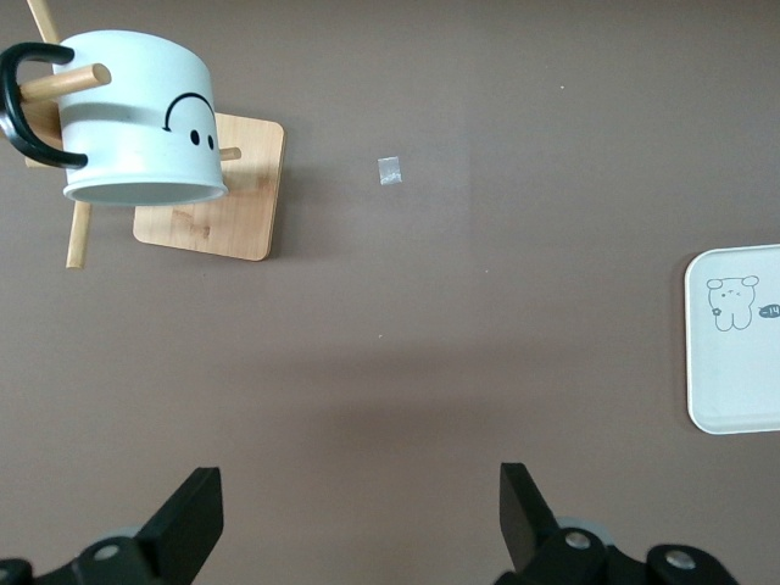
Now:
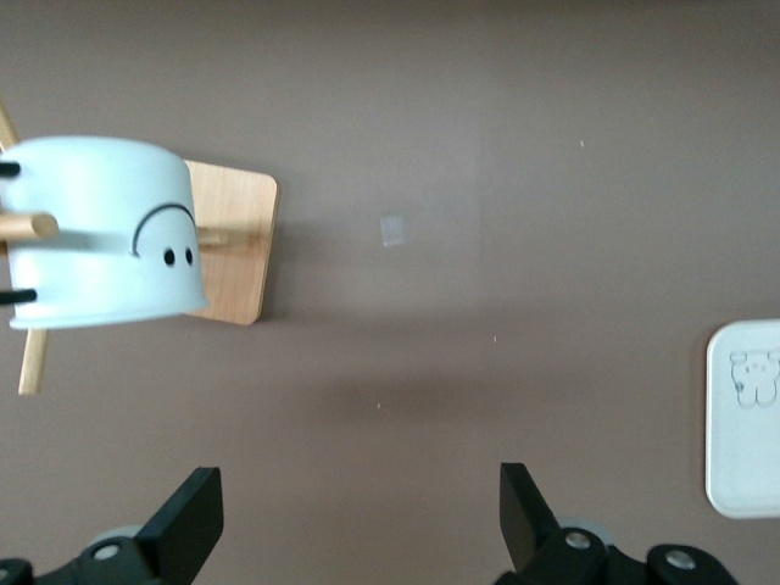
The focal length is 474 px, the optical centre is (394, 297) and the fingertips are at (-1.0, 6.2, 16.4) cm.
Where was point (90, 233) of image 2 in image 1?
[132, 107]
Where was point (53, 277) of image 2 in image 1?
[99, 143]
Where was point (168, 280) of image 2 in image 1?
[194, 156]
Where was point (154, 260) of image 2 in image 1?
[182, 136]
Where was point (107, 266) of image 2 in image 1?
[144, 135]
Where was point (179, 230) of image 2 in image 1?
[203, 119]
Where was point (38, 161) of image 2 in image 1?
[88, 46]
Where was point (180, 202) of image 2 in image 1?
[204, 96]
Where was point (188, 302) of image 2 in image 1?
[209, 180]
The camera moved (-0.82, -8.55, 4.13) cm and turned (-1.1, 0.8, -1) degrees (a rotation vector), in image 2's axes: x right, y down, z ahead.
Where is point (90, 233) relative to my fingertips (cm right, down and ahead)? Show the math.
In image 1: (132, 107)
Lens distortion: small
Corrected for the turn = (132, 107) rotated by (1.1, -0.8, 1) degrees = (125, 90)
Shift in y = 90 − 233 = -143 px
Pixels from centre = 90 − 297 = -207 px
Depth = (focal length × move down − pixels from centre × move ahead) / shift = (474 × (-8.55) − (-207) × 4.13) / (-143) = (-4052.7 − (-854.91)) / (-143) = -3197.79 / (-143) = 22.4 cm
Right of the camera ≈ -14.5 cm
Down from the camera ≈ -3.1 cm
From the fingertips = (right, down, depth) − fingertips = (-14.5, -3.1, 22.4) − (-1.0, 6.2, 16.4) = (-13.5, -9.3, 6.0) cm
Between the fingers? no
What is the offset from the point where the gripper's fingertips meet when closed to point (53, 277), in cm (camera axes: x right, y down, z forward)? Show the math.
In image 1: (99, 143)
Lens distortion: small
Corrected for the turn = (99, 143) rotated by (1.1, -0.8, 1) degrees = (91, 126)
Shift in y = 126 − 277 = -151 px
Pixels from centre = 126 − 297 = -171 px
Depth = (focal length × move down − pixels from centre × move ahead) / shift = (474 × (-8.55) − (-171) × 4.13) / (-151) = (-4052.7 − (-706.23)) / (-151) = -3346.47 / (-151) = 22.2 cm
Right of the camera ≈ -16.2 cm
Down from the camera ≈ -1.0 cm
From the fingertips = (right, down, depth) − fingertips = (-16.2, -1.0, 22.2) − (-1.0, 6.2, 16.4) = (-15.2, -7.2, 5.8) cm
Between the fingers? no
